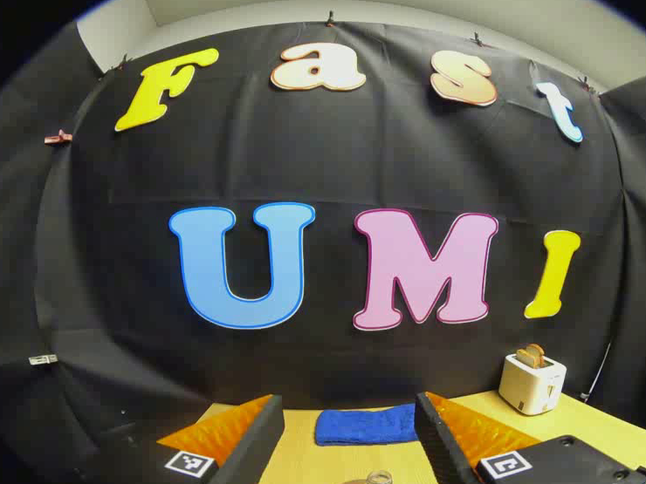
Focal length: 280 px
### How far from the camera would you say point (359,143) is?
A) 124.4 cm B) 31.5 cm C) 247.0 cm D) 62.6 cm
D

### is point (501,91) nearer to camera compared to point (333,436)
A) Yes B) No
B

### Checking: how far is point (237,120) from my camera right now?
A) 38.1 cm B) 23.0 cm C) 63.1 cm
C

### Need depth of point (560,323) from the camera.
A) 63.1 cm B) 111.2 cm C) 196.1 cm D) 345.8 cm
A

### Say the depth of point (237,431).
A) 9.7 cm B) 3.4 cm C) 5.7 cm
A

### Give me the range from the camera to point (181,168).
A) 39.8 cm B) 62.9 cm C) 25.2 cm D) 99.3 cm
B

